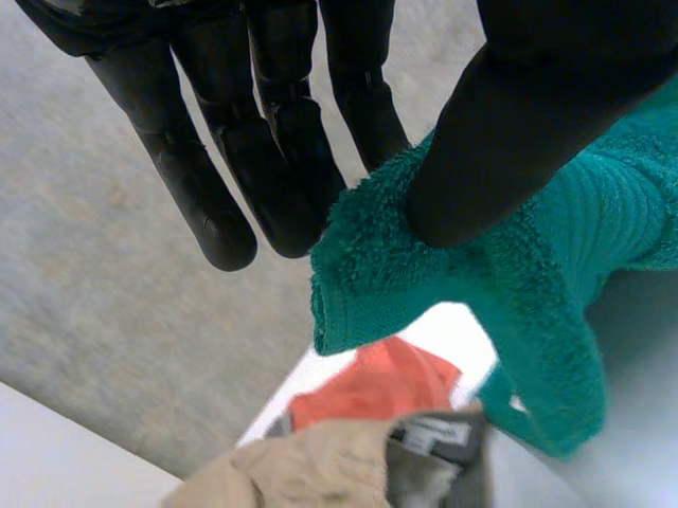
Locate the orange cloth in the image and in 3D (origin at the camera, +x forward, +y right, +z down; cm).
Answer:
[371,387], at (47.5, 3.6, 14.9)

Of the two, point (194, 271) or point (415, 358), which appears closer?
point (415, 358)

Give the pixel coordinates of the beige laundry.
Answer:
[319, 467]

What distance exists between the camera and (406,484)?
0.345 meters

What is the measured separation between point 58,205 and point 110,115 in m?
0.157

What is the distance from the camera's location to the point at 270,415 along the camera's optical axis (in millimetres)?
703

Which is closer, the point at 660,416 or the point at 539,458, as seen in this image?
the point at 660,416

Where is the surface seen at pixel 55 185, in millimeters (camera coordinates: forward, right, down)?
(616, -425, -108)

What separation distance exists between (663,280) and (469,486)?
0.221 metres

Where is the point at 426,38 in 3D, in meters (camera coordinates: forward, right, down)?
(0.796, 0.166, -0.423)

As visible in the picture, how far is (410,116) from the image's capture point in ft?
2.623

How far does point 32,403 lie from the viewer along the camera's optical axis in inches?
24.09

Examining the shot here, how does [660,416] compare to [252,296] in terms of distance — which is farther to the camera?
[252,296]

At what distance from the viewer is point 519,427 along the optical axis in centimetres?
31.4

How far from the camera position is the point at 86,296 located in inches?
25.29

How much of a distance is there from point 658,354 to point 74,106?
0.760 metres

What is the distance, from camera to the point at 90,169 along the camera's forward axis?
629 mm

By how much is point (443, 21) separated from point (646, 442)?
79.5cm

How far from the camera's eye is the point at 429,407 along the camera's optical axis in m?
0.396
